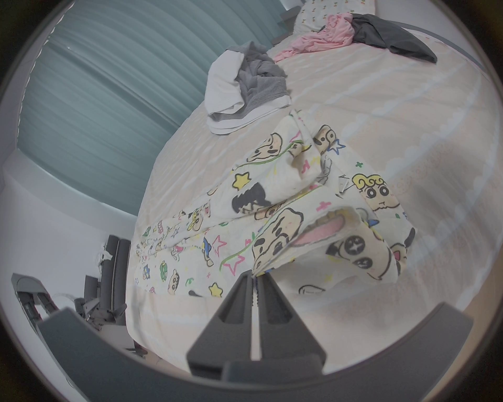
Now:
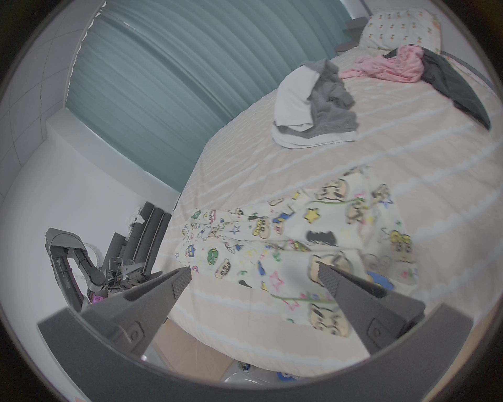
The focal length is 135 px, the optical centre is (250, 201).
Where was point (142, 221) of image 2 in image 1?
[110, 256]
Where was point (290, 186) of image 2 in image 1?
[228, 168]
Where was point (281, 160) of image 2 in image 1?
[218, 147]
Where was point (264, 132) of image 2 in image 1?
[204, 128]
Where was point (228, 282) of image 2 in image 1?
[181, 297]
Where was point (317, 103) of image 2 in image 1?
[246, 81]
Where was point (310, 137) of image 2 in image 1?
[243, 116]
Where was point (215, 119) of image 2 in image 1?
[162, 132]
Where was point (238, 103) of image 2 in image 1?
[182, 111]
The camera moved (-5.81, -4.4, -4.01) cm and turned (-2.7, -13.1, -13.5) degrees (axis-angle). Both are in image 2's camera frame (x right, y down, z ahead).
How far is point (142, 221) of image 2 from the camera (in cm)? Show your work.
Match in image 1: (110, 256)
Lens distortion: too large to triangulate
Depth by eye ~ 165.6 cm
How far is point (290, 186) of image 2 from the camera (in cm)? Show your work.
Match in image 1: (228, 168)
Lens distortion: small
Corrected for the turn = (228, 168) rotated by (2.7, 13.1, 13.5) degrees = (268, 161)
Disparity in y = 161 - 186 = -25 px
Pixels from centre = 161 - 201 = -40 px
Depth = (focal length * move down - pixels from centre * move ahead) / disparity = (135 * (-4.4) - (-40) * (-4.01)) / (-25) = (-594 - 160.4) / (-25) = -754.4 / (-25) = 30.2 cm
